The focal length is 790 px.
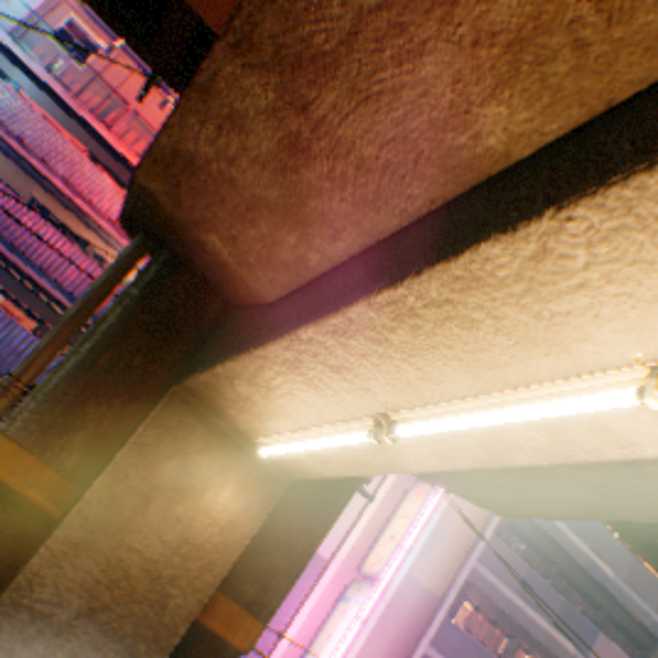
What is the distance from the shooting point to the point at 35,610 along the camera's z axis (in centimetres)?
664

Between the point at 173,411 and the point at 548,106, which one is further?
the point at 173,411

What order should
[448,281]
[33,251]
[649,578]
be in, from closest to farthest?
1. [448,281]
2. [33,251]
3. [649,578]

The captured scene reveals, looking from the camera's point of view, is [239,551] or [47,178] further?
[47,178]

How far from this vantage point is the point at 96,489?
7.07 meters

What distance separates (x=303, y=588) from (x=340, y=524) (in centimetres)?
216

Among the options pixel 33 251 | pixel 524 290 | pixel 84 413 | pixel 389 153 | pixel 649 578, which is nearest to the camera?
pixel 524 290

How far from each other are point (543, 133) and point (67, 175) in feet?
75.8

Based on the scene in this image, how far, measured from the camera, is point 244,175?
5.40 metres

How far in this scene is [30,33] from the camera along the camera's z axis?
28.1 meters

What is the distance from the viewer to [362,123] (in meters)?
4.35

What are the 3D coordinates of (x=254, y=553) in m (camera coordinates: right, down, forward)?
(-0.77, 2.35, 7.92)

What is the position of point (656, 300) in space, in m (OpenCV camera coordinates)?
(1.31, -0.10, 3.09)

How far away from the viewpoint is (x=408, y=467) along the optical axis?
5885 millimetres

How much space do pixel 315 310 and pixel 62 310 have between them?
19.1m

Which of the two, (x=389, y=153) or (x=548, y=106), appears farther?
(x=389, y=153)

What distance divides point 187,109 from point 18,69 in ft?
82.8

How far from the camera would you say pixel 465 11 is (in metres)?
3.47

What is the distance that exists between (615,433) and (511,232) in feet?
4.37

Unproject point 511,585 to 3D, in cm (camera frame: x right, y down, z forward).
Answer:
(606, 854, 2468)

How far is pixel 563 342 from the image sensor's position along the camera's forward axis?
3.64 metres

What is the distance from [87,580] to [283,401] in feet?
8.18

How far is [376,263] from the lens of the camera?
4712 millimetres
